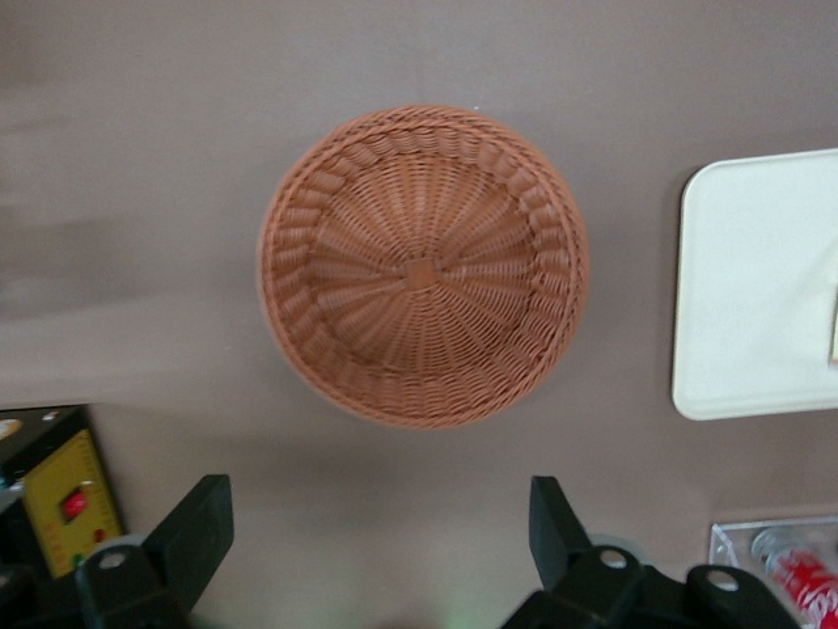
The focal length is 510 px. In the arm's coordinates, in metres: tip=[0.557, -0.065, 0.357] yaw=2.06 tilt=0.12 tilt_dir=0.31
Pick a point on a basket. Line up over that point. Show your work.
Basket: at (422, 269)
Going straight down, the gripper lands at: (415, 275)
Gap right in the image ≈ 0.006 m
Gap up in the image ≈ 0.006 m
Image right, in the arm's axes = (cos(yaw), sin(yaw)) = (cos(2.06), sin(2.06)) = (-0.470, 0.883)
Image up, in the arm's axes = (-sin(yaw), cos(yaw)) = (-0.883, -0.470)
Move = gap right · image right + gap up · image up = 0.006 · (-0.470, 0.883) + 0.006 · (-0.883, -0.470) = (-0.008, 0.002) m
Target = tip + move = (0.557, -0.065) + (-0.008, 0.002) = (0.549, -0.063) m
Length of the move = √((-0.008)² + 0.002²) = 0.008 m
Lined up to begin with (within 0.02 m)? 0.008 < 0.02, so yes
